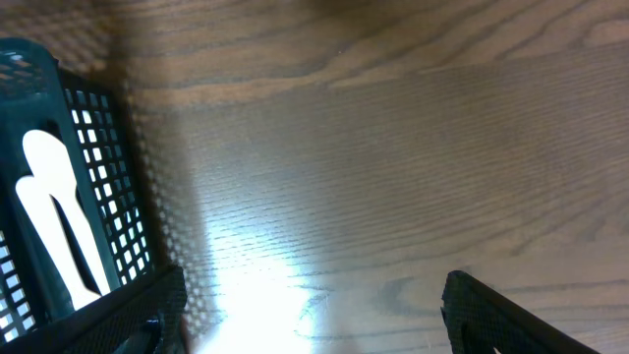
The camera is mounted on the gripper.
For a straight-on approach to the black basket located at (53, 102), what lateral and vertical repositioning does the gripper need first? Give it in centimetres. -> 14.3 cm to the left, then 3.5 cm up
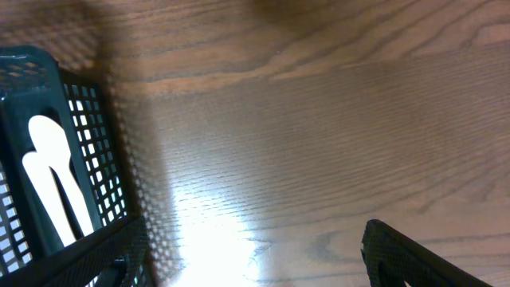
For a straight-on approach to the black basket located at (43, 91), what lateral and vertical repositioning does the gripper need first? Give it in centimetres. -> 20.7 cm to the left, then 1.2 cm up
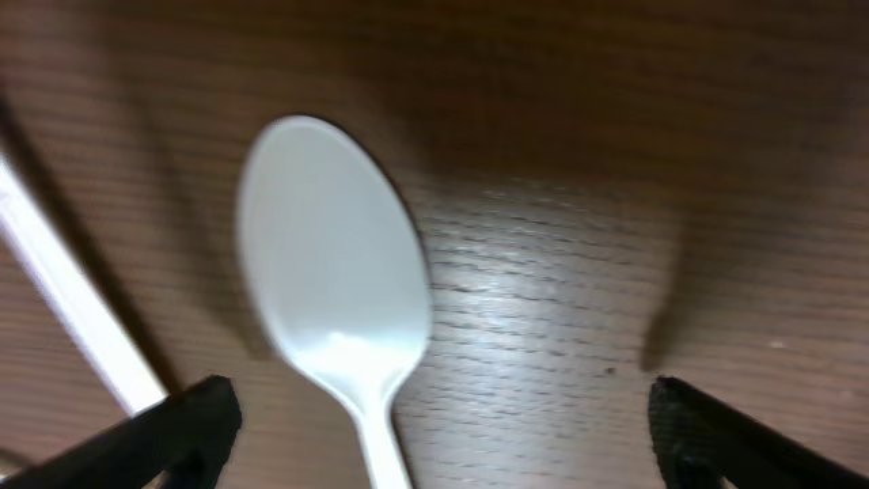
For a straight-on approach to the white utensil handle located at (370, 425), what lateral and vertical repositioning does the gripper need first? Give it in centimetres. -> 1.7 cm to the left, then 2.1 cm down
